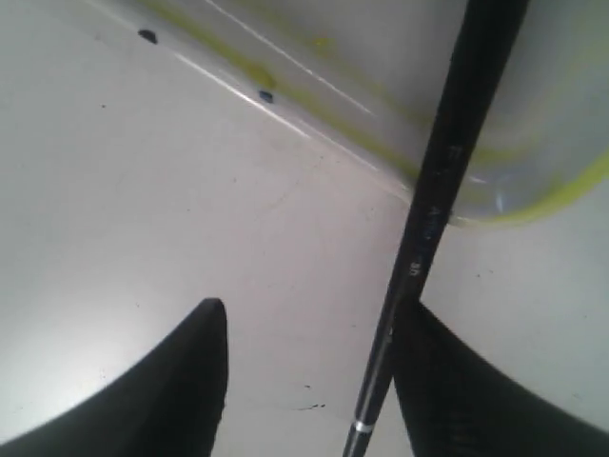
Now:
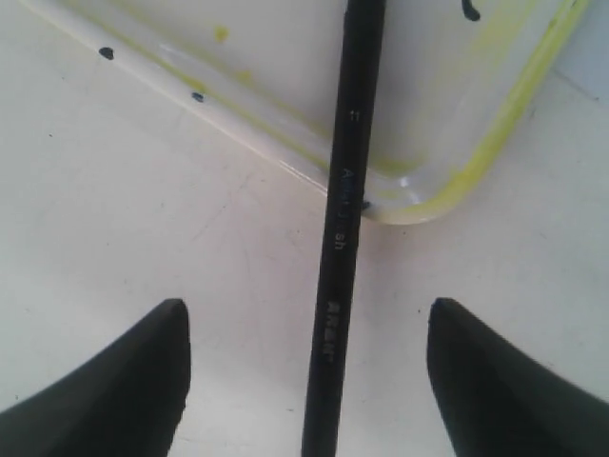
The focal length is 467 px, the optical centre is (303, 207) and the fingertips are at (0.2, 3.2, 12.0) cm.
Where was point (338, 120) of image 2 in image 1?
[433, 152]
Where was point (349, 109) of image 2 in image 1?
[448, 145]
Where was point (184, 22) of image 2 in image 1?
out of view
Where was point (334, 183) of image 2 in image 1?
[417, 216]
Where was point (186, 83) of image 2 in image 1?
[252, 77]
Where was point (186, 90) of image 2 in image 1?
[251, 89]
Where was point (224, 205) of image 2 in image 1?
[292, 184]
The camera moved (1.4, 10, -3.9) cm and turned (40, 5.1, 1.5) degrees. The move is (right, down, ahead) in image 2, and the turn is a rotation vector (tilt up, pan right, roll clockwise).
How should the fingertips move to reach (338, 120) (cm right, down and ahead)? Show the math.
Match in image 1: (433, 152)
Lens distortion: small
With the camera's turn undone = (433, 152) rotated by (-40, -5.1, -1.5) degrees = (410, 507)
Shift in y = 507 − 120 = 387 px
Pixels from centre = 507 − 207 = 300 px
Depth = (focal length × move down − pixels from centre × move ahead) / shift = (467 × 10 − 300 × (-3.9)) / 387 = (4670 − (-1170)) / 387 = 5840 / 387 = 15.1 cm
Right of the camera = (x − centre x) × depth / focal length = (338 − 303) × 15.1 / 467 = 1.1 cm
Down from the camera = (y − centre y) × depth / focal length = (120 − 207) × 15.1 / 467 = -2.8 cm
Offset = (right, down, depth) − fingertips = (1.1, -2.8, 15.1) − (0.2, 3.2, 12.0) = (0.9, -6.0, 3.1) cm
Would closing now pinch that exact spot? no
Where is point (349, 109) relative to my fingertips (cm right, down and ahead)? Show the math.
Match in image 1: (448, 145)
Lens distortion: small
With the camera's turn undone = (448, 145) rotated by (-40, -5.1, -1.5) degrees = (425, 497)
Shift in y = 497 − 109 = 388 px
Pixels from centre = 497 − 207 = 290 px
Depth = (focal length × move down − pixels from centre × move ahead) / shift = (467 × 10 − 290 × (-3.9)) / 388 = (4670 − (-1131)) / 388 = 5801 / 388 = 15.0 cm
Right of the camera = (x − centre x) × depth / focal length = (349 − 303) × 15.0 / 467 = 1.5 cm
Down from the camera = (y − centre y) × depth / focal length = (109 − 207) × 15.0 / 467 = -3.1 cm
Offset = (right, down, depth) − fingertips = (1.5, -3.1, 15.0) − (0.2, 3.2, 12.0) = (1.3, -6.3, 3.0) cm
Would closing now pinch that exact spot? no
